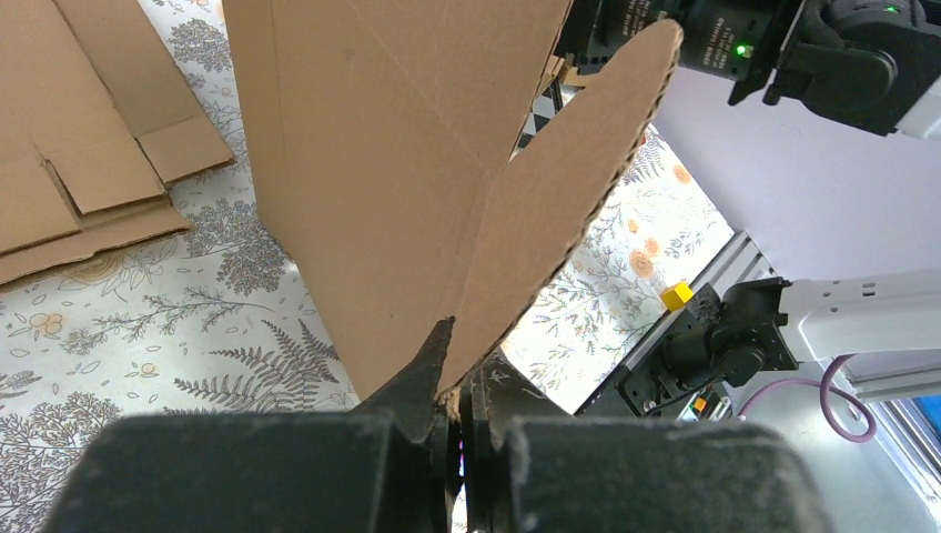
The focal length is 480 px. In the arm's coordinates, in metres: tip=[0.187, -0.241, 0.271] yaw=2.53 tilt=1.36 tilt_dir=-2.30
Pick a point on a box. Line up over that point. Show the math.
Box: pixel (109, 133)
Spot straight below the gripper: (311, 433)
Gap right in the picture: about -0.187 m
Gap up in the picture: about 0.211 m
Picture right, in the arm's axes = (cos(yaw), sin(yaw)) = (cos(2.53), sin(2.53)) = (-0.819, 0.574)
Picture up, in the arm's axes = (-sin(yaw), cos(yaw)) = (-0.574, -0.819)
Move = gap right * picture right + gap up * picture up = -0.187 * (-0.819, 0.574) + 0.211 * (-0.574, -0.819) = (0.032, -0.280) m
New position = tip + move = (0.187, -0.241) + (0.032, -0.280) = (0.219, -0.521) m
Distance to move = sqrt(0.032^2 + (-0.280)^2) = 0.282 m
Lined up before moving (within 0.02 m)? 0.282 >= 0.02, so no
